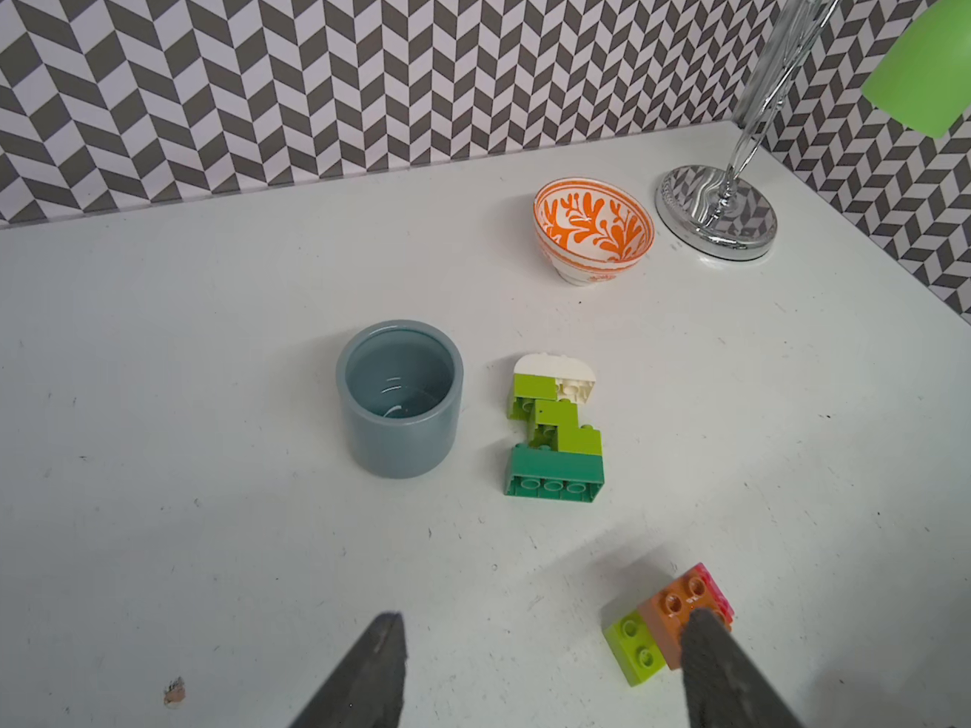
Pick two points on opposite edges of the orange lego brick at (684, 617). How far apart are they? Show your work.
Real size ≈ 4.5 cm
Opposite edges: (654, 639), (721, 592)
Apparent size = √((721 - 654)² + (639 - 592)²) = 82 px
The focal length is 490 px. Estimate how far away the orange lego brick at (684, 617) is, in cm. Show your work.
Depth = focal length · real size / apparent size = 490 · 4.5 / 82 = 26.9 cm
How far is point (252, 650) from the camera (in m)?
0.268
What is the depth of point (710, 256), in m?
0.554
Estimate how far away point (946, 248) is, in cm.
62.4
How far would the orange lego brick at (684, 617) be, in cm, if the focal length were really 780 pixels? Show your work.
Depth = focal length · real size / apparent size = 780 · 4.5 / 82 = 42.8 cm
